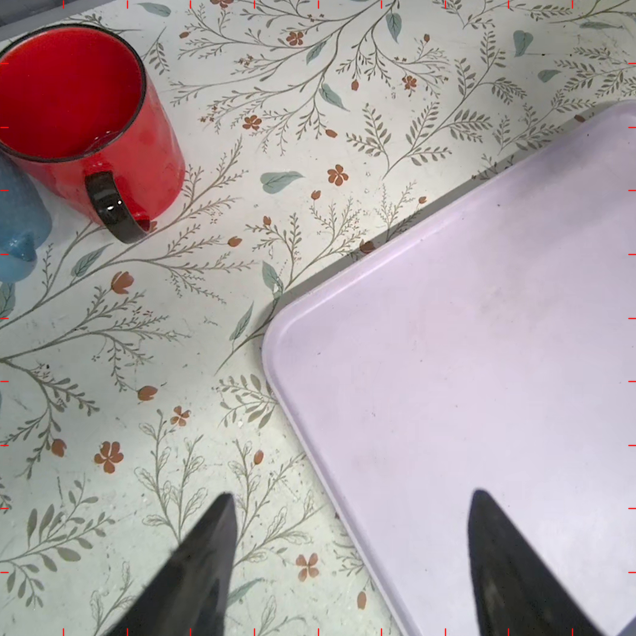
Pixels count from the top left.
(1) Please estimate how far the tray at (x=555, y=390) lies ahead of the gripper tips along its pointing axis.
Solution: 6.1 in.
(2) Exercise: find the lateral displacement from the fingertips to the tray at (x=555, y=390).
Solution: Right 5.6 in.
